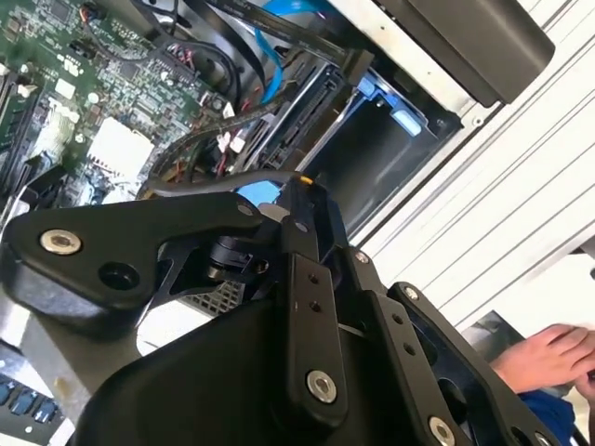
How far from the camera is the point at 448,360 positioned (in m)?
0.101

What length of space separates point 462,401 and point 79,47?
338 mm

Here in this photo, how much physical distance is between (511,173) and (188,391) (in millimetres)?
379

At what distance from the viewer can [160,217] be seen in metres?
0.090

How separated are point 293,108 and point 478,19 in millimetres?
89

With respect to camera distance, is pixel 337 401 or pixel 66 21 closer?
pixel 337 401

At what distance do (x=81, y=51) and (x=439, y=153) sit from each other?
283mm

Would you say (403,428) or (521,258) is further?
(521,258)

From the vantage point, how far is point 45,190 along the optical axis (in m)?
0.295

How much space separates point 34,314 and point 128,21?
0.961 feet

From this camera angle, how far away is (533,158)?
0.347 meters

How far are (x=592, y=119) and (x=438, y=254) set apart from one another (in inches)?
7.31

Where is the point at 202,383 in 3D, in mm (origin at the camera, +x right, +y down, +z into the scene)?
(-16, 28, 64)

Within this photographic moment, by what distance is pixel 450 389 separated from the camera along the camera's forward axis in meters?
0.097

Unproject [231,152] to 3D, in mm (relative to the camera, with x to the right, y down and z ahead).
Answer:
(-48, -52, 278)

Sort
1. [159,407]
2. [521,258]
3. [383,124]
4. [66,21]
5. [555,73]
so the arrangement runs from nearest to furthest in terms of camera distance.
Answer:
[159,407] → [383,124] → [66,21] → [555,73] → [521,258]

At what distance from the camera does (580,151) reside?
34.2cm

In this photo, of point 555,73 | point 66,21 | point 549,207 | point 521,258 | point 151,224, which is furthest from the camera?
point 521,258

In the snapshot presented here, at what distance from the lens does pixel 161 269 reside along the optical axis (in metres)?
0.093

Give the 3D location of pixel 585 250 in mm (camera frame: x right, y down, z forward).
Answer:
(348, 35, 439)

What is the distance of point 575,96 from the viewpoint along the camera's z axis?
1.041 ft

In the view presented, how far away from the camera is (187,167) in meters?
0.281

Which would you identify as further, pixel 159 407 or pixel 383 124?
pixel 383 124
